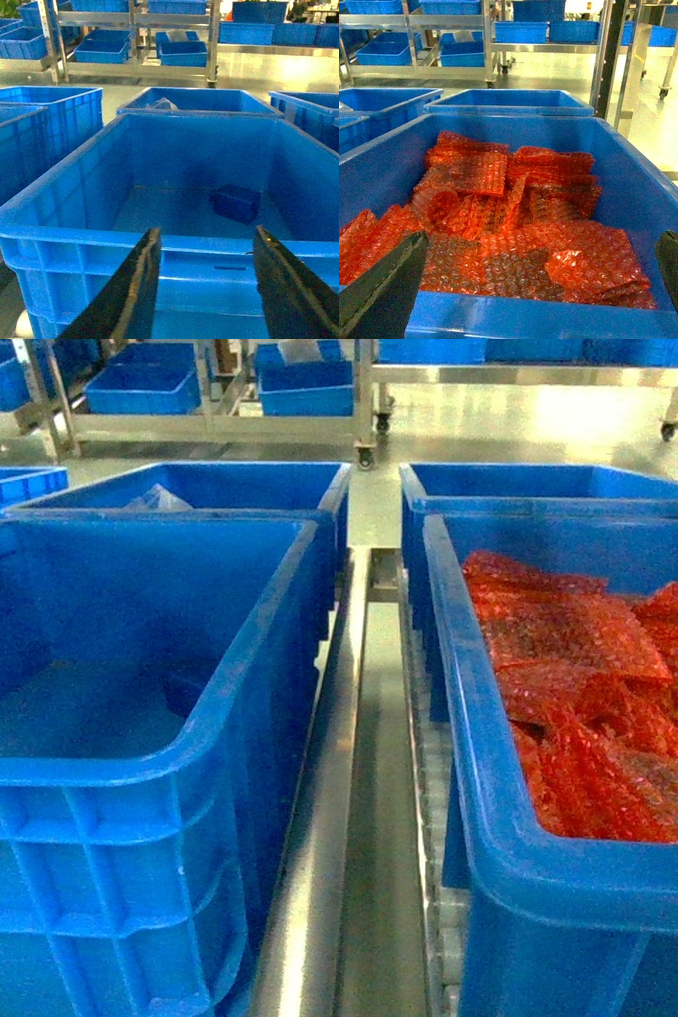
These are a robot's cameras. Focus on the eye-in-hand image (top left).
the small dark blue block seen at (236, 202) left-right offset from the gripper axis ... Right 9 centimetres.
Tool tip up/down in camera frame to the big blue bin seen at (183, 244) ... Down.
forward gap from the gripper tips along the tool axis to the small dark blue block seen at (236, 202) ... 32 centimetres.
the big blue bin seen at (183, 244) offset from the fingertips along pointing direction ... 5 centimetres.
